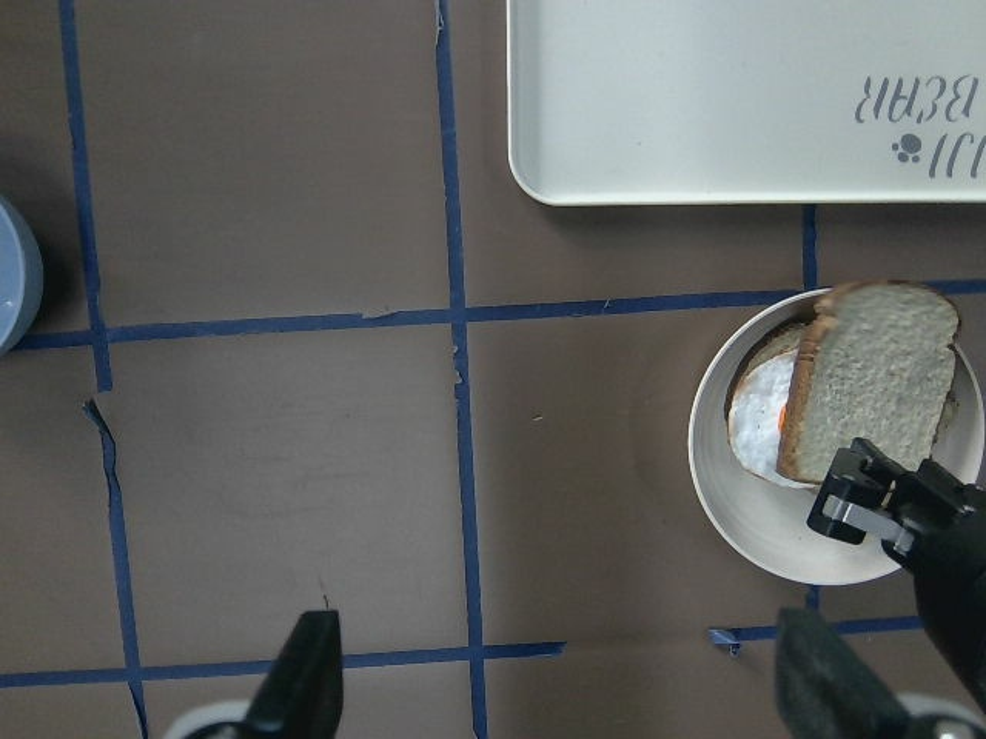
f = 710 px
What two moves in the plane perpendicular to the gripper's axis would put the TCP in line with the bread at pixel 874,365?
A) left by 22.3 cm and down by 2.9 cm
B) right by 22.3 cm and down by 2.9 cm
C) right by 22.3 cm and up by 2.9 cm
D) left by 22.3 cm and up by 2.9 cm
C
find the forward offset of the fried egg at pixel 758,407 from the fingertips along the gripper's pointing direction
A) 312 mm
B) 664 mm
A
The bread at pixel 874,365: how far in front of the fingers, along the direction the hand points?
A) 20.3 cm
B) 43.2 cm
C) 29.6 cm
C
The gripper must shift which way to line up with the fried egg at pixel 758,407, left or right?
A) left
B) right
B
